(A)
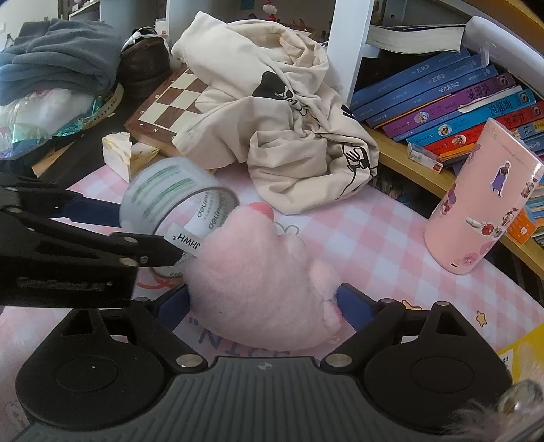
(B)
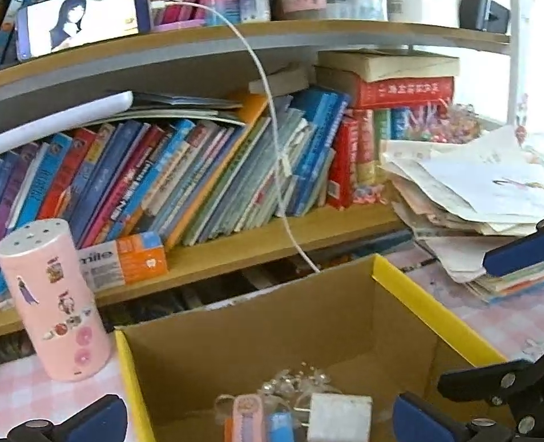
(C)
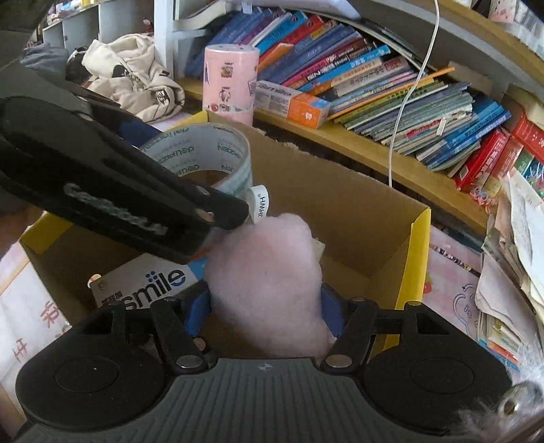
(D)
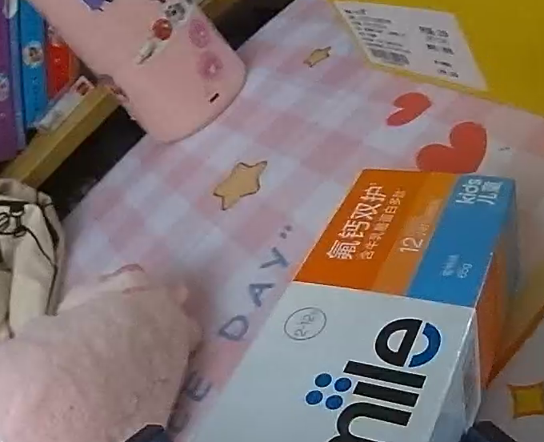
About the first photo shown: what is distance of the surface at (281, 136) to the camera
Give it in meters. Approx. 0.249 m.
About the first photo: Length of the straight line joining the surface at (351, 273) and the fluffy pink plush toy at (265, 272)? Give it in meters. Approx. 0.133 m.
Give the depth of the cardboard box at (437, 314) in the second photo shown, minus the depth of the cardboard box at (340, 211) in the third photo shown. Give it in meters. 0.076 m.
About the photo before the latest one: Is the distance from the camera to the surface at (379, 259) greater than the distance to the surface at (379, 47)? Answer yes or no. No.
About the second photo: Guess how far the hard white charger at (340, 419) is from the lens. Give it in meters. Approx. 0.316 m.
